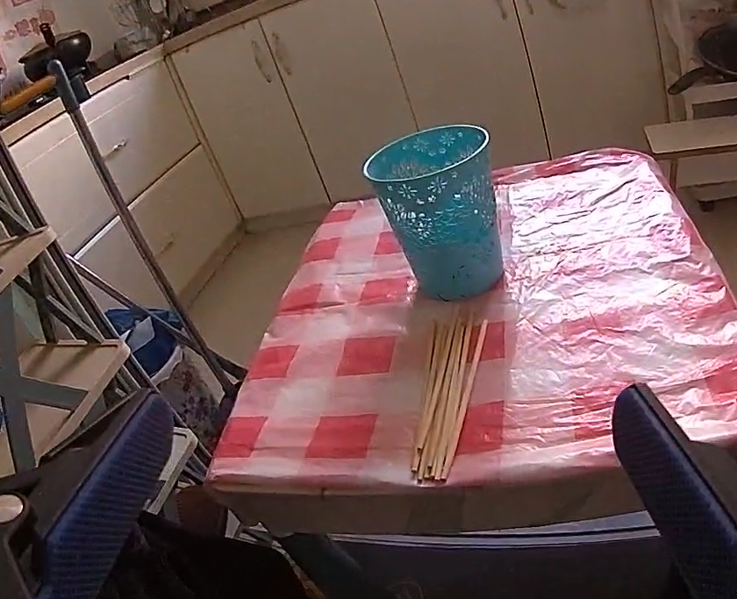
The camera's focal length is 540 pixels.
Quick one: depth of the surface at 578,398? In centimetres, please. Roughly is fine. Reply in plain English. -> The distance from the camera to the surface at 578,398 is 42 cm.
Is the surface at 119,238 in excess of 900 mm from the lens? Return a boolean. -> True
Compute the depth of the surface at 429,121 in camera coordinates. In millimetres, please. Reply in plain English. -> The surface at 429,121 is at a depth of 1526 mm.
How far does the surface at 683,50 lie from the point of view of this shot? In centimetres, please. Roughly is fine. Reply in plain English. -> In camera coordinates, the surface at 683,50 has a depth of 103 cm.
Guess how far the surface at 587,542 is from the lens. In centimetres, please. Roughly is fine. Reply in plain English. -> From the viewpoint of this photo, the surface at 587,542 is 70 cm away.
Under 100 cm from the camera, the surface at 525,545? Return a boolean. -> True
